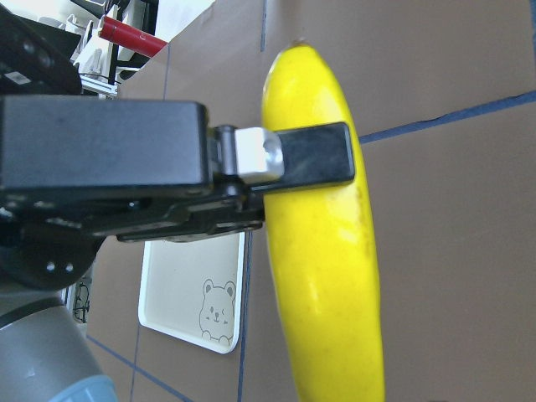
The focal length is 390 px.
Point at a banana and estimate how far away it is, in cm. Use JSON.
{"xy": [321, 230], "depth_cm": 11.8}
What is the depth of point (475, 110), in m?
0.368
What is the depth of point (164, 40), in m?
1.265
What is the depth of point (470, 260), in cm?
35.1
